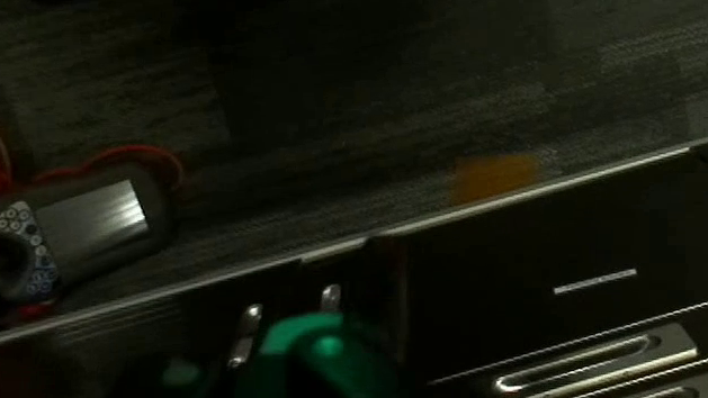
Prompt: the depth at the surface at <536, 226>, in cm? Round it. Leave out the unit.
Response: 111

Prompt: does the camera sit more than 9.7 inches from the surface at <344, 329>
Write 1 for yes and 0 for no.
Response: 0

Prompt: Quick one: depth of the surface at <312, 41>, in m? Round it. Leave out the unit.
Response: 1.35

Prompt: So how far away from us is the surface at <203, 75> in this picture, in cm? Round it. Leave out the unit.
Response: 137

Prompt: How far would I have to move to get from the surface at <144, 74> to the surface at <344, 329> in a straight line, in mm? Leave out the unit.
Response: 1313

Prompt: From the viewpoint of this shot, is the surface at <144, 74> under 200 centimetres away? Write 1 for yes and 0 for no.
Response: 1

